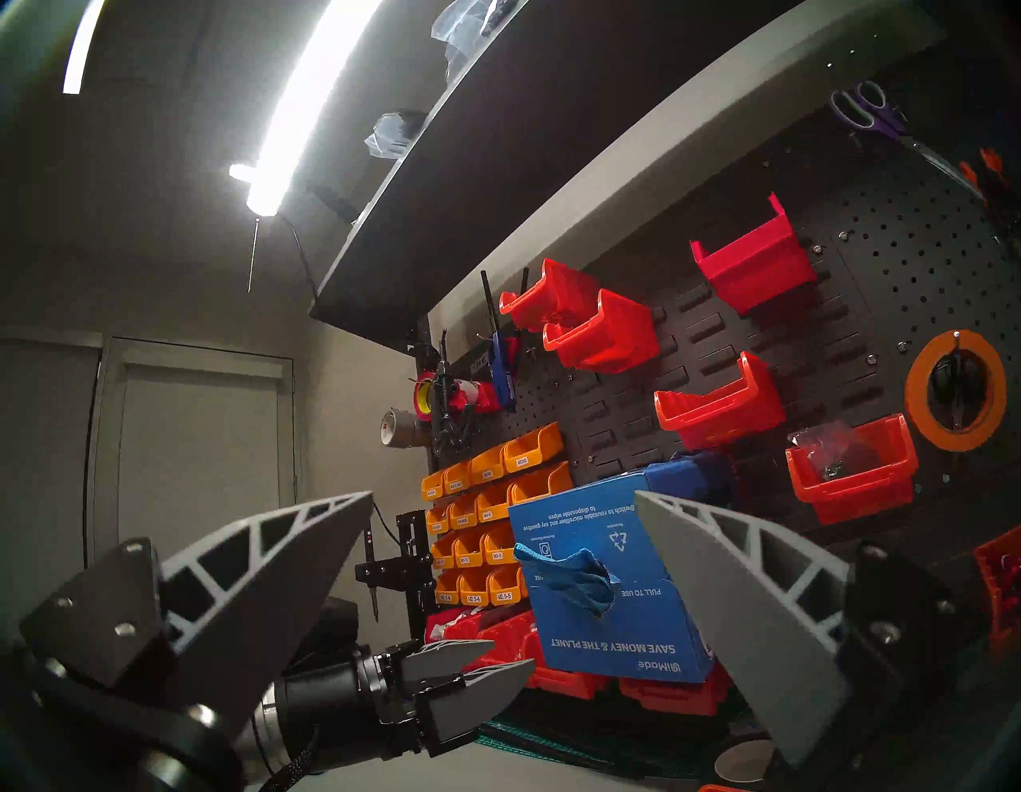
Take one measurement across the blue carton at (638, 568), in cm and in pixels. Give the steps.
True size ≈ 18.4 cm
Opposite edges: (616, 476), (666, 680)
Size in the image = √((666 - 616)² + (680 - 476)²) = 210 px
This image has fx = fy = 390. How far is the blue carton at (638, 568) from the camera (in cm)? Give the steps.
Depth = focal length × true size / size in the image = 390 × 18.4 / 210 = 34.2 cm
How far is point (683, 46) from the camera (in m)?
0.490
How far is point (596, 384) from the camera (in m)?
0.666
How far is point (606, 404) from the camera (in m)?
0.648
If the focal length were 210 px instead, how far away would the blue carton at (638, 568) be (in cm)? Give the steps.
Depth = focal length × true size / size in the image = 210 × 18.4 / 210 = 18.4 cm
